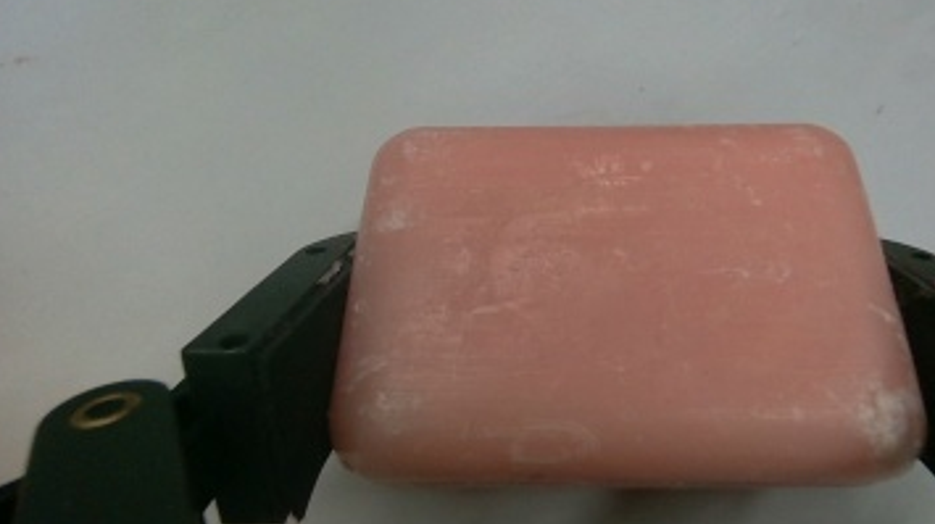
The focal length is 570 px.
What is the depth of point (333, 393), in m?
0.073
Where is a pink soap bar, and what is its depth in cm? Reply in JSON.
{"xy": [622, 319], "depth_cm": 7.2}
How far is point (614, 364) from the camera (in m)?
0.069
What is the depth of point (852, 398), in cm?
6.7
